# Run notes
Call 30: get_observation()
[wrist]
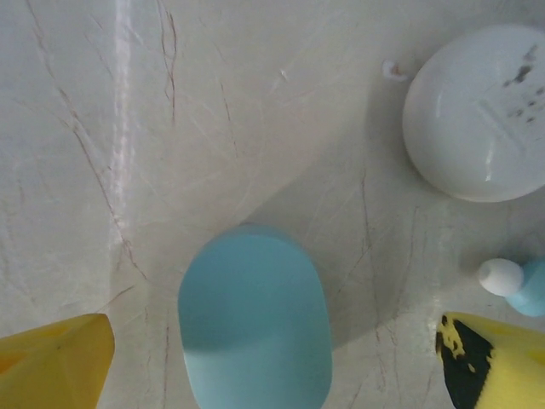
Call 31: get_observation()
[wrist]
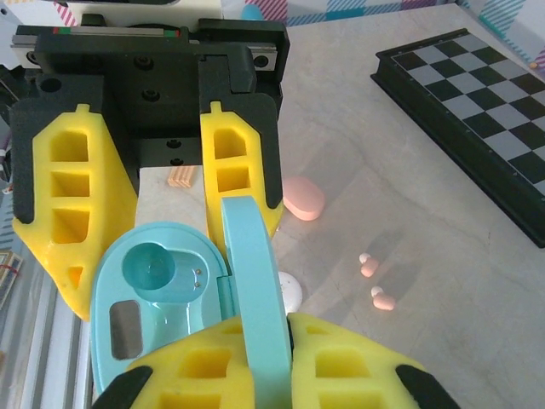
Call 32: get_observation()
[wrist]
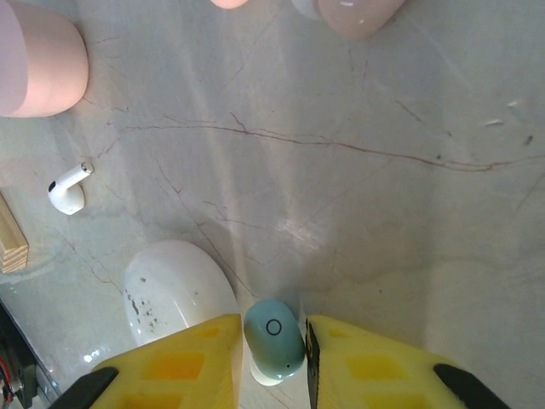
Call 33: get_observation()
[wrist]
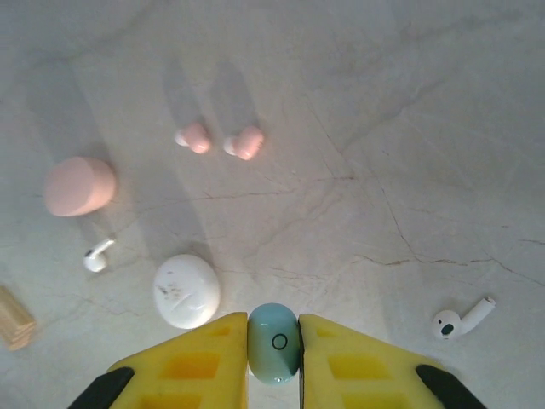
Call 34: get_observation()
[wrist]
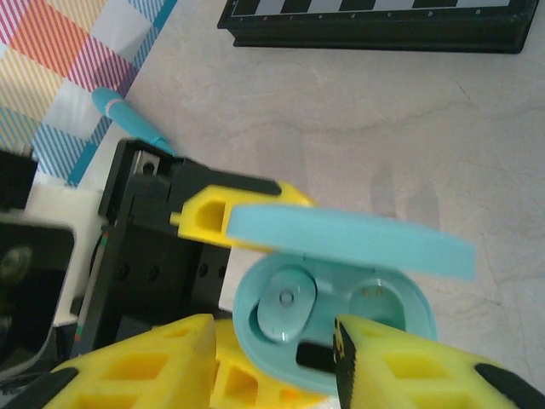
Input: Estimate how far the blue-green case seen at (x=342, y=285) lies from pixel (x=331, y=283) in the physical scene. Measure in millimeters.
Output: Close to 3mm.
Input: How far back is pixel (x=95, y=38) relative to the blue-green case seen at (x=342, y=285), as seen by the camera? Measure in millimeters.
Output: I'd say 488mm.
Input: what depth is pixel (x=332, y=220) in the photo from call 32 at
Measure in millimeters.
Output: Roughly 84mm from the viewpoint.
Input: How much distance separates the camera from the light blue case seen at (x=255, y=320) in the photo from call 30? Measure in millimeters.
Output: Around 91mm.
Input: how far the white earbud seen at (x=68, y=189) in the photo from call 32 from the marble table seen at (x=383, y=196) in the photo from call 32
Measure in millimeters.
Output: About 149mm, straight-line.
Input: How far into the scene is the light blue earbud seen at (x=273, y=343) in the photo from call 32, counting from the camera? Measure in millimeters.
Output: That's 88mm.
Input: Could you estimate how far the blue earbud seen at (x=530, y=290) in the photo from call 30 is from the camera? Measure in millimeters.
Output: 103mm.
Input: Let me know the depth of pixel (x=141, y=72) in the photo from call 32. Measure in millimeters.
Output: Estimated at 120mm.
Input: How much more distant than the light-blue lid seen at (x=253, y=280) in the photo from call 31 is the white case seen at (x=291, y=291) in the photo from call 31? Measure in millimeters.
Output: It's 274mm farther away.
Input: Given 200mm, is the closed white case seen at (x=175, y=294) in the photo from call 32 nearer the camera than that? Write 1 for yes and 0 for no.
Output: 1
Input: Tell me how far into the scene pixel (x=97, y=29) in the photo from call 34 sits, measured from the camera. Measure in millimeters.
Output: Estimated at 581mm.
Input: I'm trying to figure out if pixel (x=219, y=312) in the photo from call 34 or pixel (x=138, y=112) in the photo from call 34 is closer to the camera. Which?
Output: Pixel (x=219, y=312) in the photo from call 34 is closest.
